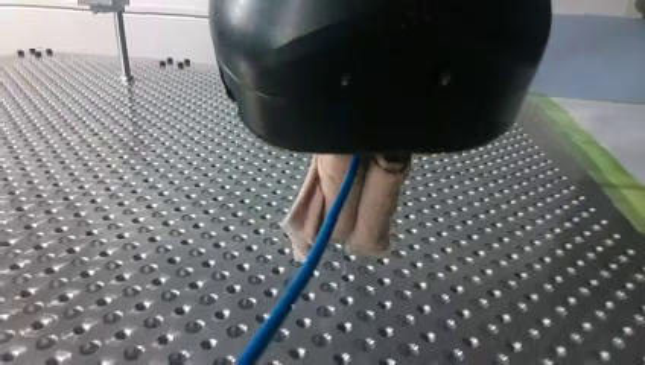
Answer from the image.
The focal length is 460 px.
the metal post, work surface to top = 85 millimetres.
